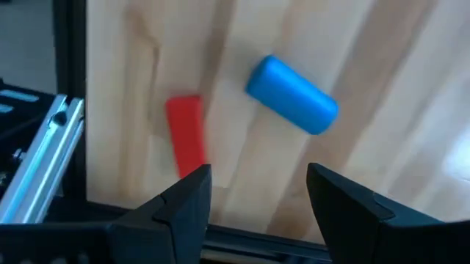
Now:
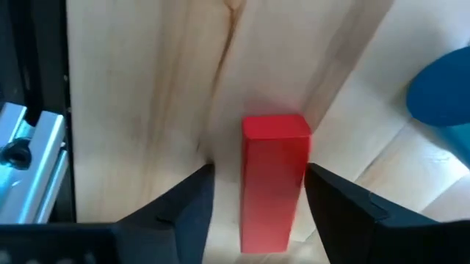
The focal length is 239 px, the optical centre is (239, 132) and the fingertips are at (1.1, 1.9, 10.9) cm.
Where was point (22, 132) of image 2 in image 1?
[63, 108]
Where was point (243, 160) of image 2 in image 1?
[169, 125]
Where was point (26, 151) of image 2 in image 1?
[65, 117]
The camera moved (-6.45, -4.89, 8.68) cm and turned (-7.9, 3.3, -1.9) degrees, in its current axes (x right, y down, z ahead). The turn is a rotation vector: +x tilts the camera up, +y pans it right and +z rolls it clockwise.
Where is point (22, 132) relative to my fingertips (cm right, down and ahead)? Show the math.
Match in image 1: (63, 108)
Lens distortion: small
Without the rotation = (63, 108) rotated by (7.9, -3.3, 1.9) degrees = (37, 65)
Disparity in y = 65 - 132 = -67 px
Pixels from centre = 65 - 132 = -67 px
Depth = (focal length * move down - pixels from centre * move ahead) / disparity = (239 * (-4.89) - (-67) * 8.68) / (-67) = (-1168.71 - (-581.56)) / (-67) = -587.15 / (-67) = 8.8 cm
Right of the camera = (x - centre x) * depth / focal length = (22 - 239) * 8.8 / 239 = -8.0 cm
Down from the camera = (y - centre y) * depth / focal length = (132 - 132) * 8.8 / 239 = 0.0 cm
From the fingertips = (right, down, depth) - fingertips = (-8.0, 0.0, 8.8) - (1.1, 1.9, 10.9) = (-9.1, -1.9, -2.1) cm
Would the fingertips close on that exact spot? no
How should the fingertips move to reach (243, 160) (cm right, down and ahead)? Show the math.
Match in image 1: (169, 125)
Lens distortion: small
Without the rotation = (169, 125) rotated by (7.9, -3.3, 1.9) degrees = (153, 89)
Disparity in x = 153 - 243 = -90 px
Pixels from centre = 153 - 239 = -86 px
Depth = (focal length * move right - pixels from centre * move ahead) / disparity = (239 * (-6.45) - (-86) * 8.68) / (-90) = (-1541.55 - (-746.48)) / (-90) = -795.07 / (-90) = 8.8 cm
Right of the camera = (x - centre x) * depth / focal length = (243 - 239) * 8.8 / 239 = 0.1 cm
Down from the camera = (y - centre y) * depth / focal length = (160 - 132) * 8.8 / 239 = 1.0 cm
From the fingertips = (right, down, depth) - fingertips = (0.1, 1.0, 8.8) - (1.1, 1.9, 10.9) = (-1.0, -0.9, -2.1) cm
Would the fingertips close on that exact spot? maybe
